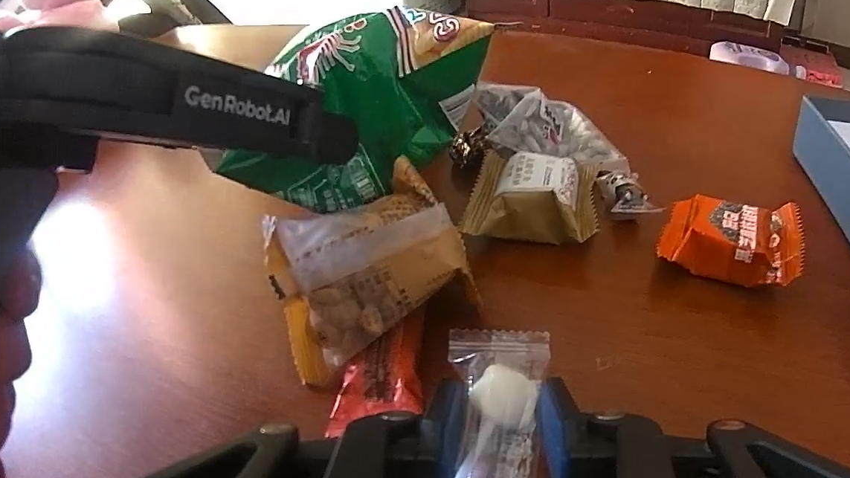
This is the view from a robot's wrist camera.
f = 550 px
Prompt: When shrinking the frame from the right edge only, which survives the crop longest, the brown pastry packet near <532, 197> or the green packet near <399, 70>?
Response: the green packet

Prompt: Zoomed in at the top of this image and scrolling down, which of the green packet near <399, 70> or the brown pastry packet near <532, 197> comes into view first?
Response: the green packet

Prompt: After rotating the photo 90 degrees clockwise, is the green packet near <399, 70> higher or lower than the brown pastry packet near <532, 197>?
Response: higher

